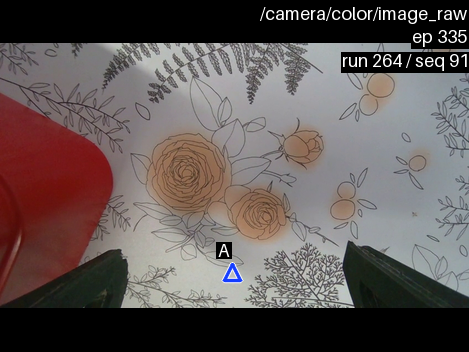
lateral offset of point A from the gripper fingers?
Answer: 4 millimeters to the left
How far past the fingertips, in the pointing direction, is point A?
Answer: 21 millimeters
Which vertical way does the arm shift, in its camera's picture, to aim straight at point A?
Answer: Down
